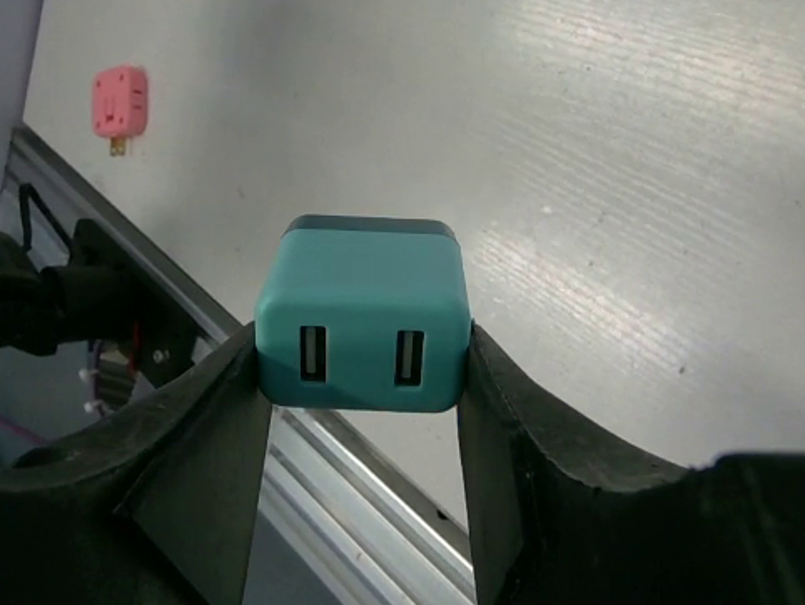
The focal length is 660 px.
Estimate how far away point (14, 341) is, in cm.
46.4
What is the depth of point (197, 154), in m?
0.501
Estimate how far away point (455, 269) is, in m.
0.133
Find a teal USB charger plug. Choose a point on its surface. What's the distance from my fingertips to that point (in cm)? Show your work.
Where the fingertips would meet: at (363, 337), depth ≈ 14.9 cm
Teal USB charger plug: at (361, 310), depth ≈ 12.1 cm
Forward = object depth - fingertip depth = 12.1 - 14.9 = -2.8 cm
Right of the fingertips ≈ 0.1 cm
Down from the fingertips ≈ -0.9 cm
Total distance = √(forward² + right² + down²) = √((-2.8)² + 0.1² + (-0.9)²) = 2.9 cm
